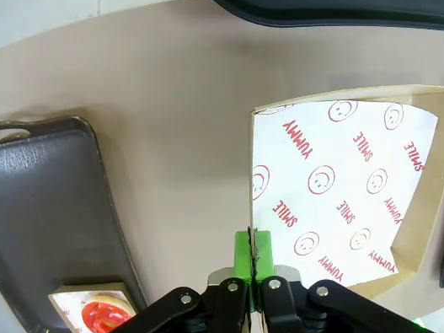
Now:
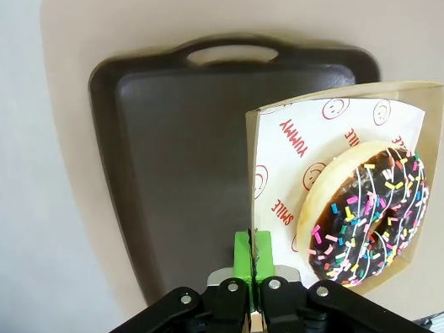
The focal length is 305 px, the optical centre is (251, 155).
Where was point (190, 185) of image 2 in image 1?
[12, 232]
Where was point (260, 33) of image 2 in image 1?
[20, 115]
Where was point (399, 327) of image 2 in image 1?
on the gripper
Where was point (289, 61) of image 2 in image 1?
[39, 135]
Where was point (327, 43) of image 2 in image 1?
[63, 114]
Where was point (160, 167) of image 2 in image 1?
out of view
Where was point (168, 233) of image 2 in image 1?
[14, 268]
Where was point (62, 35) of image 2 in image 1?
out of view
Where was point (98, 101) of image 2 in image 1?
out of view
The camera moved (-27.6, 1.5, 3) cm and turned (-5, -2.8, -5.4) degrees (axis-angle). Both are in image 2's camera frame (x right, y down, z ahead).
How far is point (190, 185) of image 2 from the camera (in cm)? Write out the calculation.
Same point in image 1: (12, 232)
Lens distortion: too large to triangulate
Depth by eye ~ 33.7 cm
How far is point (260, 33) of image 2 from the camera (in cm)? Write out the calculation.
Same point in image 1: (20, 115)
Lens distortion: too large to triangulate
Depth by eye ~ 27.9 cm
